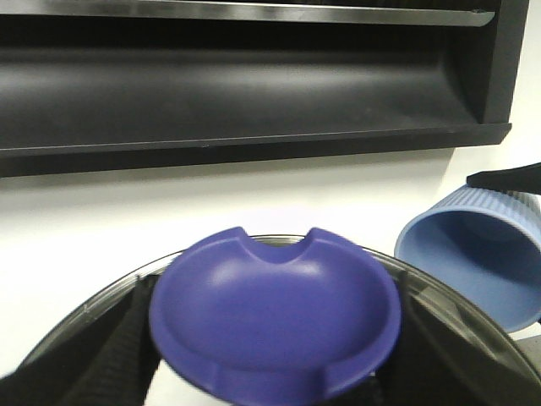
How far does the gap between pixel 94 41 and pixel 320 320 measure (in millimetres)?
342

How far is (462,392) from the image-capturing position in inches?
2.40

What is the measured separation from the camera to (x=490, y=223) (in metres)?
0.294

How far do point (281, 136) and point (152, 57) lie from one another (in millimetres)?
133

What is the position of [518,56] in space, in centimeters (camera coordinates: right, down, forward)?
(24.9, -13.1, 42.3)

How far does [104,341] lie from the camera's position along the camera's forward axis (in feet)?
0.232

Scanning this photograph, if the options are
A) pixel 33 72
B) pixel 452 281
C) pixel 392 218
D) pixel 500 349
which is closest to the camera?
pixel 500 349

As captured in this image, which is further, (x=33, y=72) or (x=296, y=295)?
(x=33, y=72)

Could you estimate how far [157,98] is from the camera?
0.366 metres

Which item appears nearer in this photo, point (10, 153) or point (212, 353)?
point (212, 353)

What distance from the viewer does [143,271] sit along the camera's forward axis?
0.153 meters

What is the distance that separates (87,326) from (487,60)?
45.2 cm

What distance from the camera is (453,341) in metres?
0.072

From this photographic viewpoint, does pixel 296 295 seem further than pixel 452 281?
No

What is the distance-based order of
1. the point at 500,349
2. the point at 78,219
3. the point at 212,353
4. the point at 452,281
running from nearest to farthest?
1. the point at 212,353
2. the point at 500,349
3. the point at 452,281
4. the point at 78,219

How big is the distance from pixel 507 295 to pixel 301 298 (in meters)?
0.224

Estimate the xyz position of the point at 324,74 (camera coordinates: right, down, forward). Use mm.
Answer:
(53, -111, 418)

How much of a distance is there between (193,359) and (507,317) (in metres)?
0.242

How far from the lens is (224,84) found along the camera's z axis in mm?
386

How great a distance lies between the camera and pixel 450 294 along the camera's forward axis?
180mm

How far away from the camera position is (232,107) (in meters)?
0.384

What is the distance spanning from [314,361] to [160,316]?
3.3 centimetres

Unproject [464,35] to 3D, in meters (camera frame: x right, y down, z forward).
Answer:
(0.201, -0.157, 0.438)
